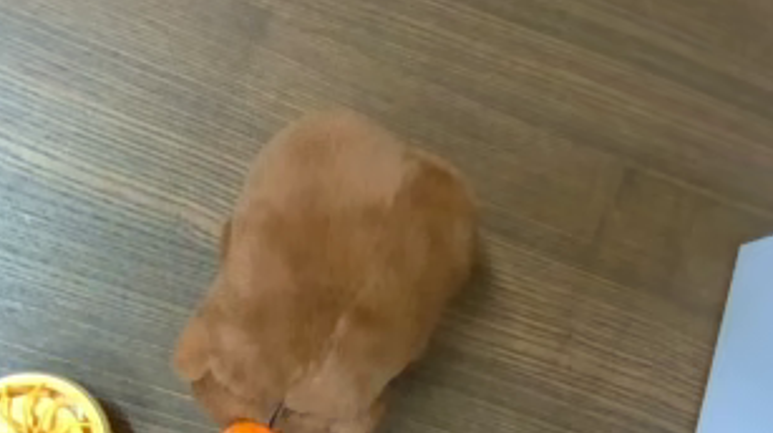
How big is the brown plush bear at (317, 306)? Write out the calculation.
Real size ≈ 9.8 cm
Edges: (261, 419), (399, 142)
Size in pixels = √((399 − 261)² + (419 − 142)²) = 309 px
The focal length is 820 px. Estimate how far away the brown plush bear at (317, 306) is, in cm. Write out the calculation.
Distance from the camera = focal length × real size / size in pixels = 820 × 9.8 / 309 = 26.0 cm
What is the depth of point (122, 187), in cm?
31.2
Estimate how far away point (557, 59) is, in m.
0.357
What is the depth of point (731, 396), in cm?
32.2
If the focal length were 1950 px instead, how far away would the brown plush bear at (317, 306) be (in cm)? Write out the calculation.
Distance from the camera = focal length × real size / size in pixels = 1950 × 9.8 / 309 = 61.8 cm
